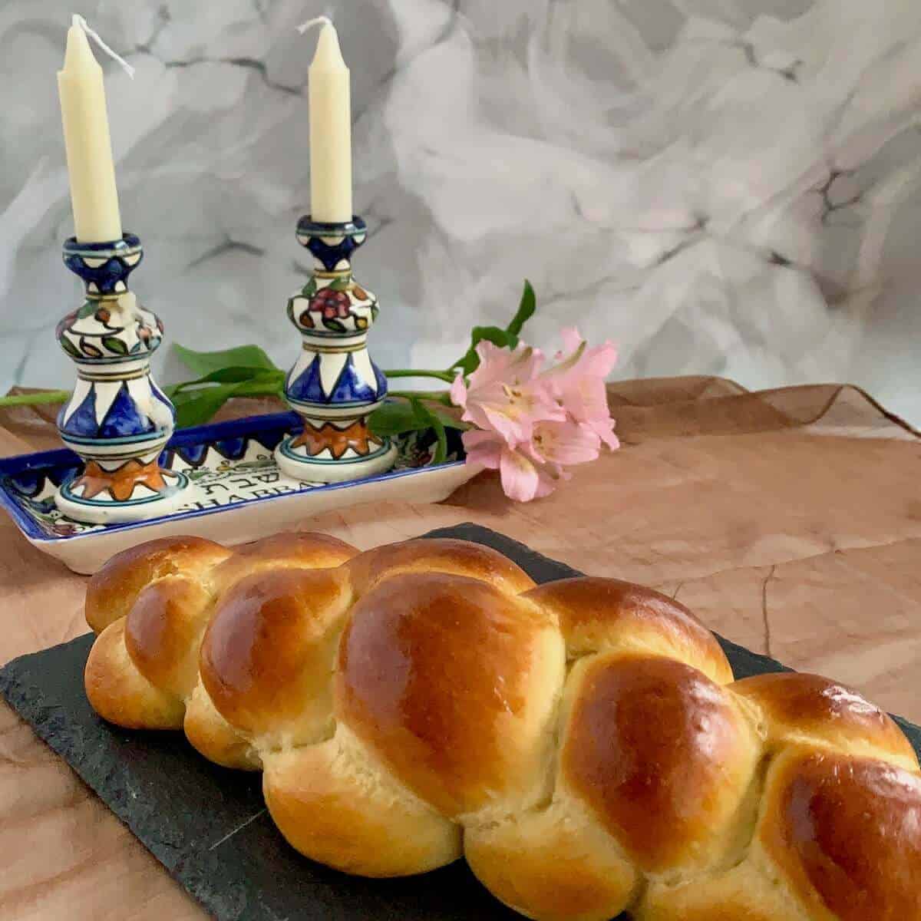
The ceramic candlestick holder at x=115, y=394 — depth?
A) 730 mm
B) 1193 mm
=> A
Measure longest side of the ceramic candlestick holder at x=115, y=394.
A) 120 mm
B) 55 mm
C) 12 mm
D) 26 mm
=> A
